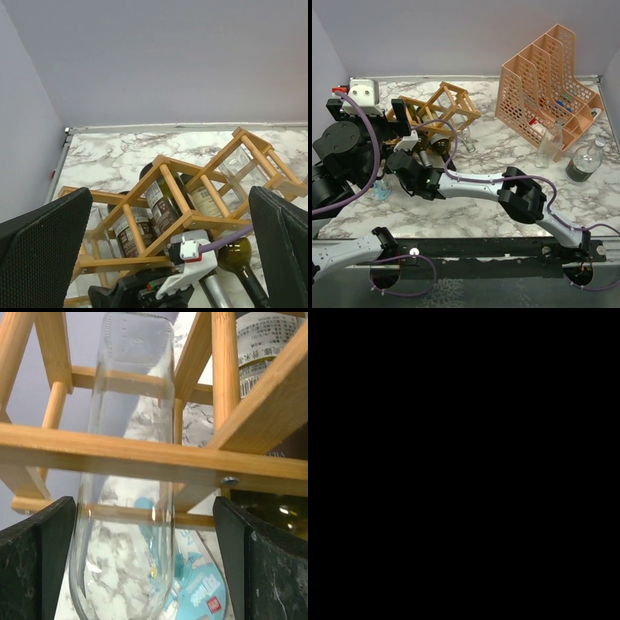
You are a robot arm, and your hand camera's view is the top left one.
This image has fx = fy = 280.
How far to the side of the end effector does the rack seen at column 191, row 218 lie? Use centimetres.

right by 1.9 centimetres

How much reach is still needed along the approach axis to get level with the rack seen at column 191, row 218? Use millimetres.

98 millimetres

